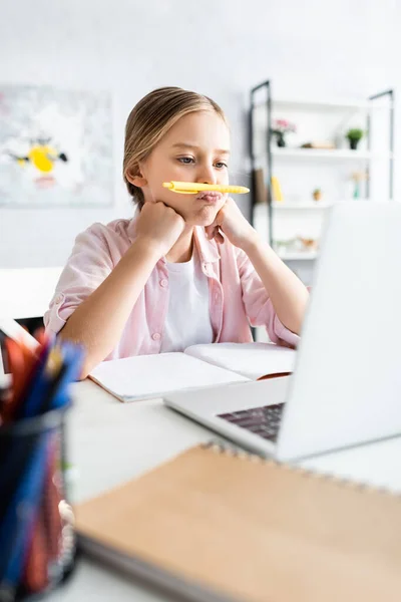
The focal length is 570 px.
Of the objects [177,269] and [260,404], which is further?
[177,269]

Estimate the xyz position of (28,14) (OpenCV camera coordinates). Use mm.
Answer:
(-907, -1509, 2998)

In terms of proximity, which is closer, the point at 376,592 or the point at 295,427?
the point at 376,592

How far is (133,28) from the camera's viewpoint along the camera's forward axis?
324 cm

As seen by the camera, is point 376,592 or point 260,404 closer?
point 376,592

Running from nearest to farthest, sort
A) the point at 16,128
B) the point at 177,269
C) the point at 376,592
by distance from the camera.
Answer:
the point at 376,592 < the point at 177,269 < the point at 16,128

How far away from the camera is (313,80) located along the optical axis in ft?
12.3

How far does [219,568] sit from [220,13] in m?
3.65

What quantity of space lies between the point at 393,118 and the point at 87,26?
6.93 feet

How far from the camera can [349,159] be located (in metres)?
3.81

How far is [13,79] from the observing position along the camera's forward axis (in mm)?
2990

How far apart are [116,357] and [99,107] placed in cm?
237

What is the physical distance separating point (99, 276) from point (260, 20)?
3.04 meters

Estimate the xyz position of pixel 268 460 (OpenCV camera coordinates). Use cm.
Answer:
(5, 13, 46)

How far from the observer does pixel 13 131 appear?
2.97m

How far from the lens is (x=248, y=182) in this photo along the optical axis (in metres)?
3.60

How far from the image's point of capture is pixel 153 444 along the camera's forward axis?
0.54 meters

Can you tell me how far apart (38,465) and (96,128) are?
3.09m

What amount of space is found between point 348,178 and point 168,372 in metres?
3.38

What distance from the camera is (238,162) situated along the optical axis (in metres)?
3.53

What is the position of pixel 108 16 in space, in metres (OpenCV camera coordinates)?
(-0.51, -1.59, 3.18)

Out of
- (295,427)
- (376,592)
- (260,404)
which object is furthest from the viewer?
(260,404)

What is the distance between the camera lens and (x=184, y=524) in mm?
353
